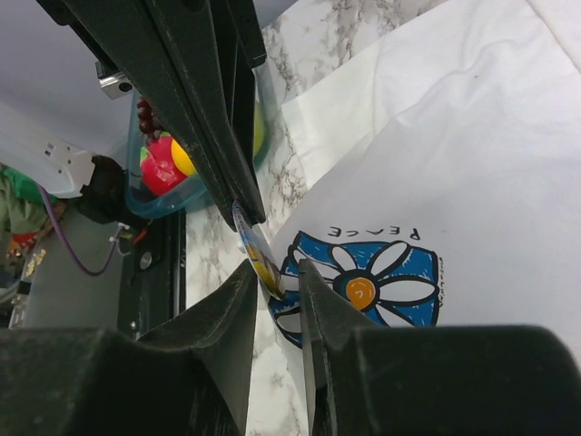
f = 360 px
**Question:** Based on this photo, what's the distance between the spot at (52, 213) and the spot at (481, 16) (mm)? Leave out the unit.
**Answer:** 587

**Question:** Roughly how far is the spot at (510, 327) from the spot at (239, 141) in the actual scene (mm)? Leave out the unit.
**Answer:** 140

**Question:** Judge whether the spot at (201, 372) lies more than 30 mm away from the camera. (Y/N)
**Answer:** Y

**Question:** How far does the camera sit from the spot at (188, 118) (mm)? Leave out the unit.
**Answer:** 123

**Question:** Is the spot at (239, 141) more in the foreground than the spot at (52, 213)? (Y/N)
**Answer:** Y

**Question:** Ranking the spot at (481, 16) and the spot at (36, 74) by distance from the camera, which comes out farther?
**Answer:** spot at (36, 74)

